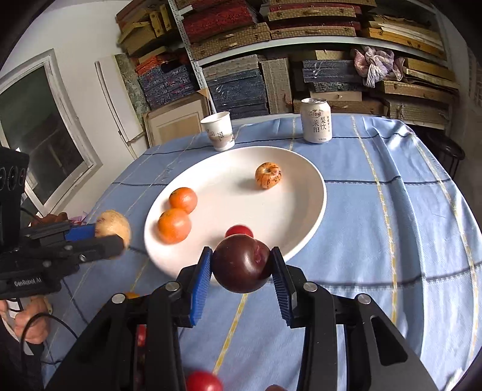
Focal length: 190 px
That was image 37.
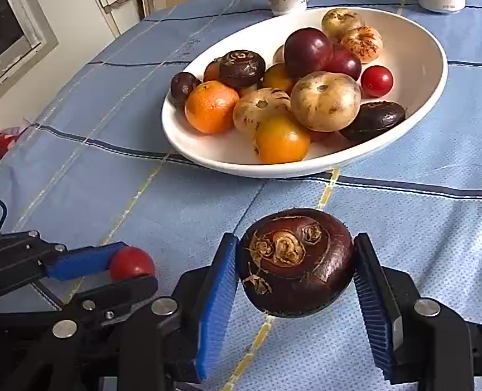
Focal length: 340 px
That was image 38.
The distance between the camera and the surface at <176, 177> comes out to 11.4 inches.
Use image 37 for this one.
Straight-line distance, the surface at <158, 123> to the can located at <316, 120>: 54.2 inches.
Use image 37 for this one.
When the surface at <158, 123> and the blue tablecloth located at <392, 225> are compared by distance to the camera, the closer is the blue tablecloth located at <392, 225>.
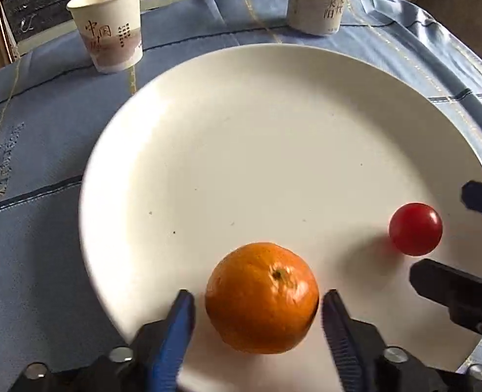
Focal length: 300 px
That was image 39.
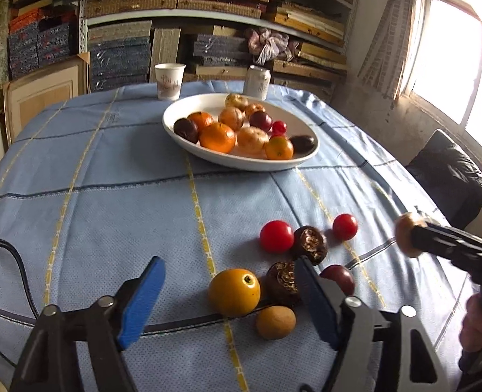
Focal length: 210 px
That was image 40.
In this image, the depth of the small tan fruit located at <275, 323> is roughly 5.0 inches.
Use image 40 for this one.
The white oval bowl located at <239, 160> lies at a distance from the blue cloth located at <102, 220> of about 6.4 inches.
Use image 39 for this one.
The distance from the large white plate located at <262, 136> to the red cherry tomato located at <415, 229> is 4.6 inches.
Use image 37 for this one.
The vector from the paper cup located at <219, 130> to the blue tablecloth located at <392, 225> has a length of 15.1 inches.
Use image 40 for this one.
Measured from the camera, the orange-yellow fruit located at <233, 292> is 5.1 inches away.
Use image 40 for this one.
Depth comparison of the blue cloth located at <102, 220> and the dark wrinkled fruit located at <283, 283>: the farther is the blue cloth.
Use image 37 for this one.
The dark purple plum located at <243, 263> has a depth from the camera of 4.0 inches.
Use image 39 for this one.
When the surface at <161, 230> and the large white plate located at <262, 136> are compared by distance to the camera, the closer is the surface at <161, 230>.
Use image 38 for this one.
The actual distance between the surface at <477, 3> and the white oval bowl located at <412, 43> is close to 8.1 inches.
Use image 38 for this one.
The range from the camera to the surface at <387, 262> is 7.1 inches.
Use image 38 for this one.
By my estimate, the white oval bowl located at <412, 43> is 10.5 inches from the camera.
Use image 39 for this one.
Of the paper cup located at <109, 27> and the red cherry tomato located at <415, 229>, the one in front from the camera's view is the red cherry tomato.
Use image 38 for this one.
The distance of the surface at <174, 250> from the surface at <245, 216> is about 2.2 inches.
